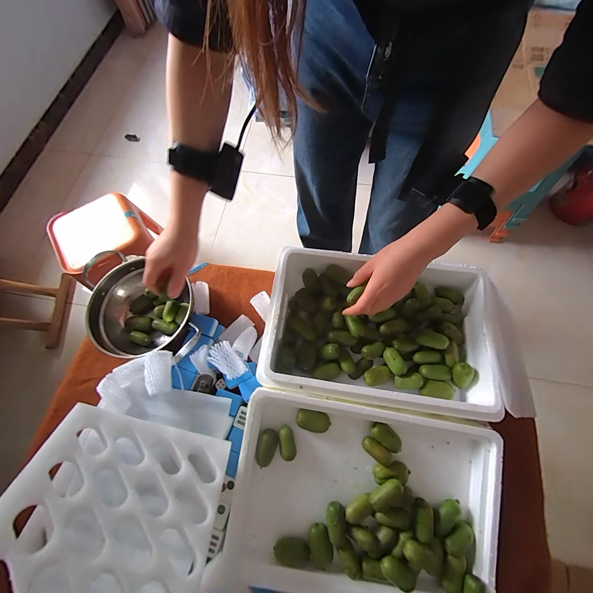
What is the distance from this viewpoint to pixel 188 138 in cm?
34.4

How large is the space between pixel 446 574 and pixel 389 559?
9.0cm

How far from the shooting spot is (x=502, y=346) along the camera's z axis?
0.386m

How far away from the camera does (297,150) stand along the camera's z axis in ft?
1.973

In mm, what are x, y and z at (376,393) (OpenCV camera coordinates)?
(109, 133, 367)

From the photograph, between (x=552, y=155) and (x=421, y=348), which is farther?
(x=421, y=348)

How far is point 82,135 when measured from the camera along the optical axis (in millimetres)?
1534

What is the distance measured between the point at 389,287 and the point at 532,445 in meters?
0.364

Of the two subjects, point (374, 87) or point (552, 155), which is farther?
point (374, 87)

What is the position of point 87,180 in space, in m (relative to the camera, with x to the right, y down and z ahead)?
(-1.085, -0.604, 1.386)

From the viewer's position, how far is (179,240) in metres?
0.390

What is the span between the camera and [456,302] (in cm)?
46.3

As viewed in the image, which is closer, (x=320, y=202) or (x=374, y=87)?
(x=374, y=87)

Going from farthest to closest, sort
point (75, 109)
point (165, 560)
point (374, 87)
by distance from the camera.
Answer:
point (75, 109)
point (374, 87)
point (165, 560)

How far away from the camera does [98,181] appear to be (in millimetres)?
1404

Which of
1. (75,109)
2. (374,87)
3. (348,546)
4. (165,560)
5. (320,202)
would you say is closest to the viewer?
(165,560)

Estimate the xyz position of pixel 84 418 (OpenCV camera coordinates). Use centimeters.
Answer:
(-25.3, 14.5, 31.9)

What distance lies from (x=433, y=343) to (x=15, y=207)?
193.9 centimetres

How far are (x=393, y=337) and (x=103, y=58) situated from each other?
276.0 cm

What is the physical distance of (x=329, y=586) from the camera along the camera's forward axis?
340 millimetres

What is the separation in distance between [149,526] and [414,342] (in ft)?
1.368

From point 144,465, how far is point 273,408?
163 mm

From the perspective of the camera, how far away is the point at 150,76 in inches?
69.74
